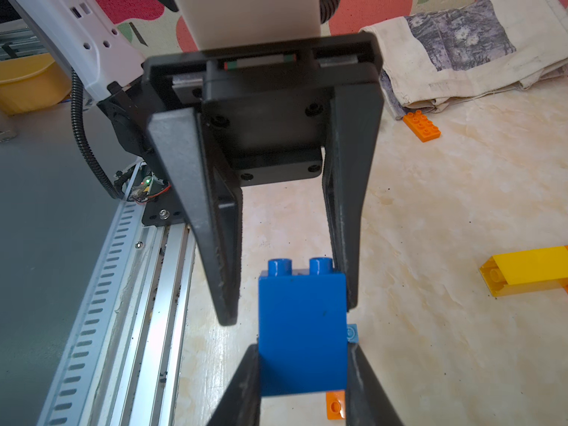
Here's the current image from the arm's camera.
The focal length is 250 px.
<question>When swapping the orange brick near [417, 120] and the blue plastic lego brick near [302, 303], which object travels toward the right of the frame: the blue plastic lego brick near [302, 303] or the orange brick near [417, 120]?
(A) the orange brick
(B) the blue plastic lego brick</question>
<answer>B</answer>
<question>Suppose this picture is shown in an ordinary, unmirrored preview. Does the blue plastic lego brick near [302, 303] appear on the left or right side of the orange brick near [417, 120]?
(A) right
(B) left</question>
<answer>B</answer>
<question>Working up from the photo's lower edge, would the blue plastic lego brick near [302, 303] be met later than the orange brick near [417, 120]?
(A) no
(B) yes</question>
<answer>A</answer>
